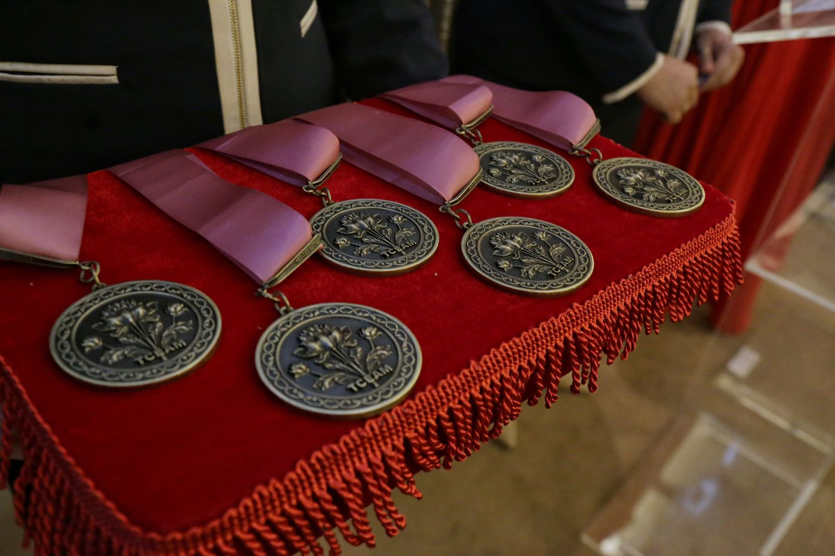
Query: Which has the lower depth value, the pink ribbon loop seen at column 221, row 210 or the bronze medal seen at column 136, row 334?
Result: the bronze medal
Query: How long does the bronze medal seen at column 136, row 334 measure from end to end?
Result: Estimated 6.9cm.
